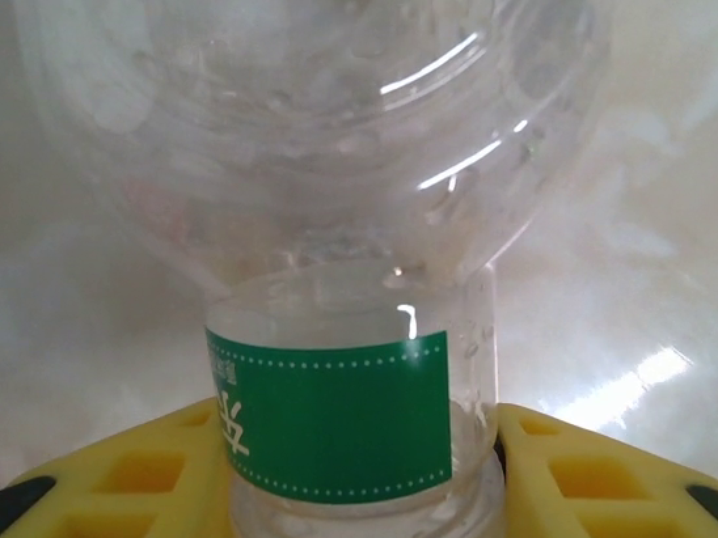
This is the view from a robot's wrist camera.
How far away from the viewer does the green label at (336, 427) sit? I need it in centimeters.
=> 5.8
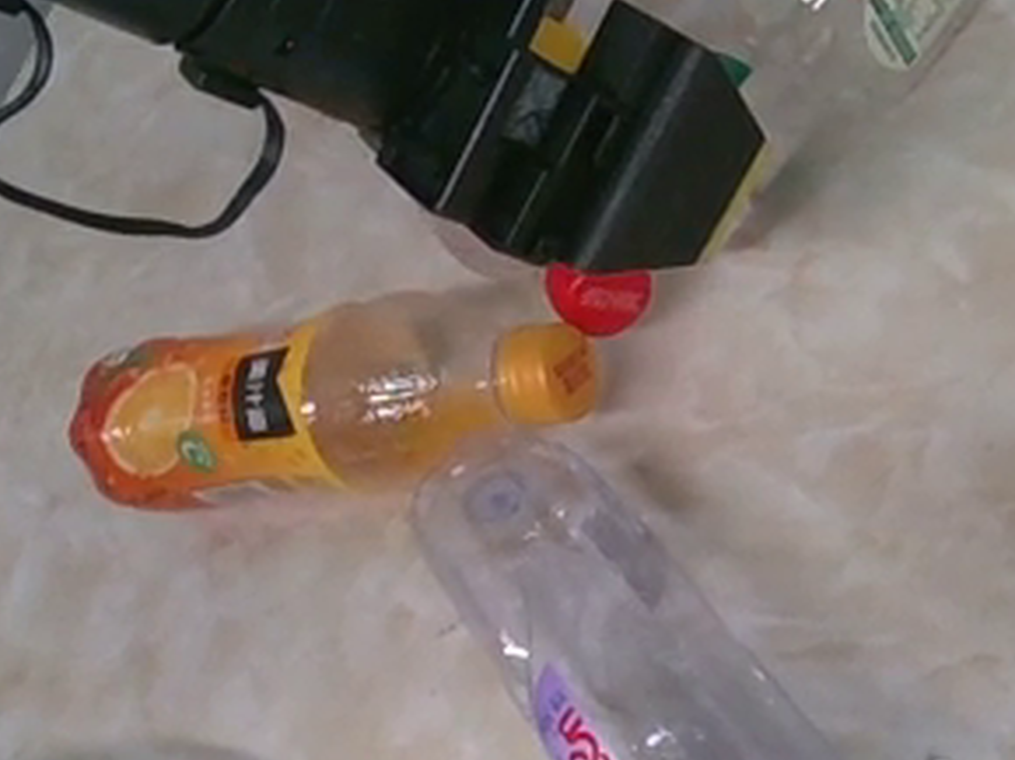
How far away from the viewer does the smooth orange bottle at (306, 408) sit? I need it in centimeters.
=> 42.8
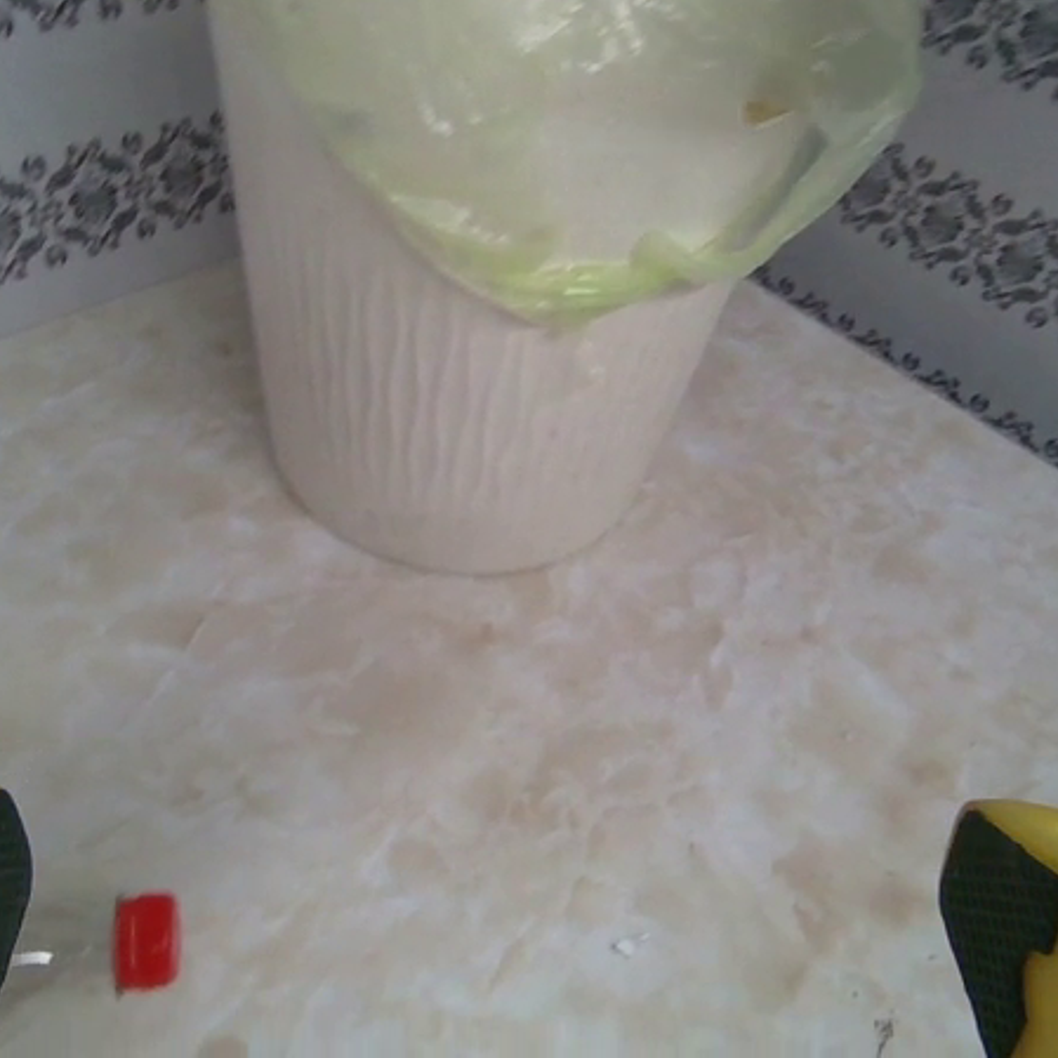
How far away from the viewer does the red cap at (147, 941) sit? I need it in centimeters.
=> 30.5
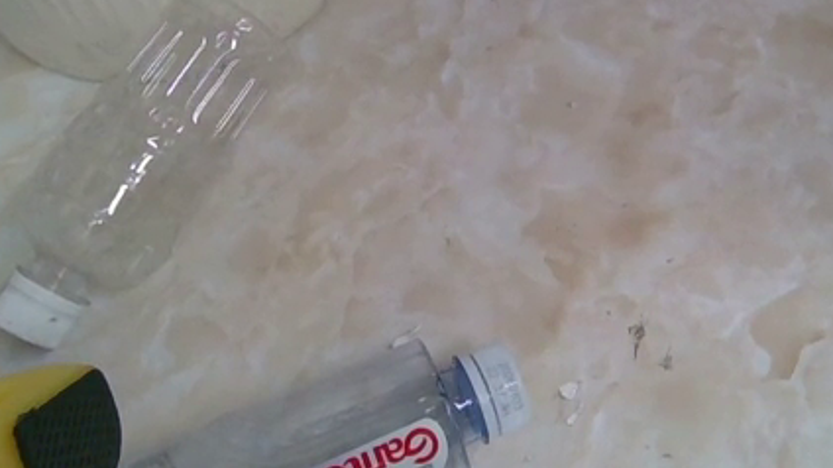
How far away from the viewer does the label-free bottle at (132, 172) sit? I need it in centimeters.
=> 33.0
